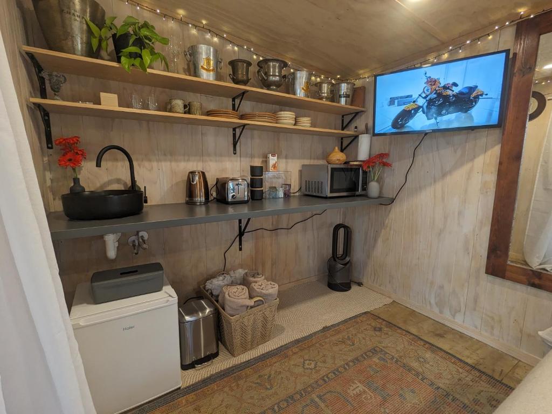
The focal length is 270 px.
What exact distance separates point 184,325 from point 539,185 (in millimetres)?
2235

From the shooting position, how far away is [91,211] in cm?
126

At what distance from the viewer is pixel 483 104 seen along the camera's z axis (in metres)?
1.61

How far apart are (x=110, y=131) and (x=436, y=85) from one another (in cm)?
210

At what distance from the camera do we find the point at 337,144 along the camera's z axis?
2.72 m

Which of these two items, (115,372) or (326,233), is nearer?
(115,372)

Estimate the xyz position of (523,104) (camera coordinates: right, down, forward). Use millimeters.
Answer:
(1464, -604, 1587)

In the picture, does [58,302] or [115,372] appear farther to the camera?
[115,372]

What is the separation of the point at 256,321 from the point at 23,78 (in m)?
1.73

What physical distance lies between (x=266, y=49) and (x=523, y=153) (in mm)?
1872

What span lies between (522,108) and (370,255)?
1.59 meters

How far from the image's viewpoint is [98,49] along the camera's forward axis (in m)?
1.46

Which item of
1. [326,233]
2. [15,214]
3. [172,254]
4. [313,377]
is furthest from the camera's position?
[326,233]

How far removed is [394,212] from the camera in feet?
7.83

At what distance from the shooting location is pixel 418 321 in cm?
211

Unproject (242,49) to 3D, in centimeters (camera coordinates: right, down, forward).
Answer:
(-26, -119, 203)

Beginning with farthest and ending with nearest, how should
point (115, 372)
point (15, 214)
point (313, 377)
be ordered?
point (313, 377)
point (115, 372)
point (15, 214)

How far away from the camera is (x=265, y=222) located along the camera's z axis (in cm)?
238

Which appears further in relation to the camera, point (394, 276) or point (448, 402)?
point (394, 276)

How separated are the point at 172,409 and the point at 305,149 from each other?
2.11 meters

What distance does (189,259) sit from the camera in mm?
2010

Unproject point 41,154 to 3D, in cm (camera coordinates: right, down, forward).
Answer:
(-126, -28, 145)

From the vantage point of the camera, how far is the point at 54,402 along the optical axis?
2.44 ft
